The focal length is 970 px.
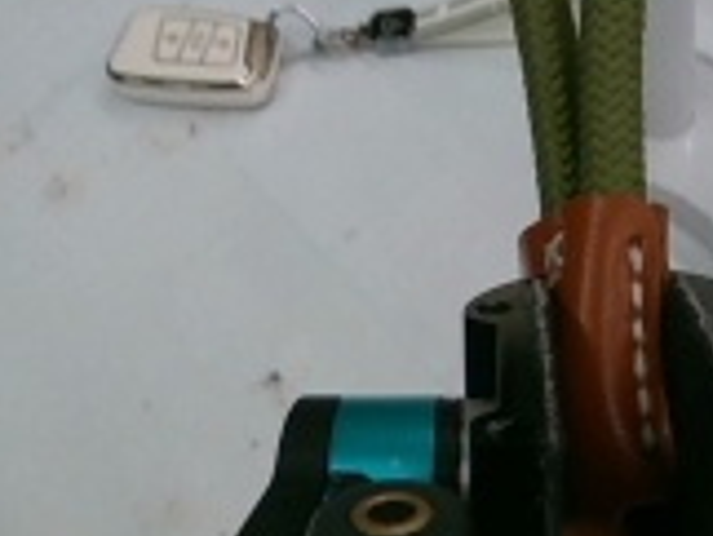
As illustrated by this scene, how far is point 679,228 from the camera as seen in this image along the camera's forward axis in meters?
0.31

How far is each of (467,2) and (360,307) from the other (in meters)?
0.13

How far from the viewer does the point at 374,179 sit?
35.0 cm

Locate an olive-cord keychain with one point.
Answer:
(604, 312)

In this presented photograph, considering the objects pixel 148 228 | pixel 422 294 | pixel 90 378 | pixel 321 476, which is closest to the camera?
pixel 321 476

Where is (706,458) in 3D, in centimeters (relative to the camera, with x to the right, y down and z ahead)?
(3.1, 1.7, 8.2)

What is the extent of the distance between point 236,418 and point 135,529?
45 mm

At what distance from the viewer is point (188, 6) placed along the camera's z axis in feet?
1.38

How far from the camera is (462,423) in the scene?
85 mm

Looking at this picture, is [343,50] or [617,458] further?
[343,50]

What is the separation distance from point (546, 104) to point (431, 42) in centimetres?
27.4

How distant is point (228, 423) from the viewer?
31.8 cm

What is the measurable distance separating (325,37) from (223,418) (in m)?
0.16

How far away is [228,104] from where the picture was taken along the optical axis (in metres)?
0.38

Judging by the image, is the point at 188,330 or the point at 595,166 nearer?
the point at 595,166

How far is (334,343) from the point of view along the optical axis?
0.32 meters

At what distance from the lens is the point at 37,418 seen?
34.0 centimetres

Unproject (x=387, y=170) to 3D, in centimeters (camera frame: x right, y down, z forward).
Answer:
(1.2, -3.5, 35.0)
